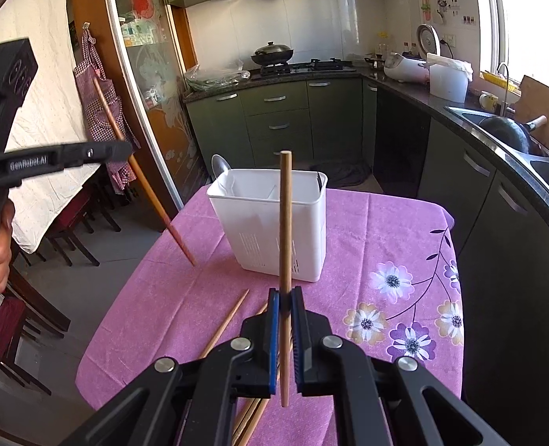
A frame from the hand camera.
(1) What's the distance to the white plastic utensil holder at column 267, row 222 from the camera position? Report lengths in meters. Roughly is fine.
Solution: Around 0.29 m.
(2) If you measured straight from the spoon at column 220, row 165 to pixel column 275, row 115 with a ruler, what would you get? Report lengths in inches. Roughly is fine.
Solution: Best guess: 59 in.
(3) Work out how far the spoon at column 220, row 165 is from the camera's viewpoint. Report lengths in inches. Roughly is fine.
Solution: Somewhere near 13 in.
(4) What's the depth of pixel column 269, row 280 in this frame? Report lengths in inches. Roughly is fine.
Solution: It's about 15 in away.
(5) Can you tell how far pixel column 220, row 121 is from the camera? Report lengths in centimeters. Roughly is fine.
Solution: I'd estimate 165 cm.
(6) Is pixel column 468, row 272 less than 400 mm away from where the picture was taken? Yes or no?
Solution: no
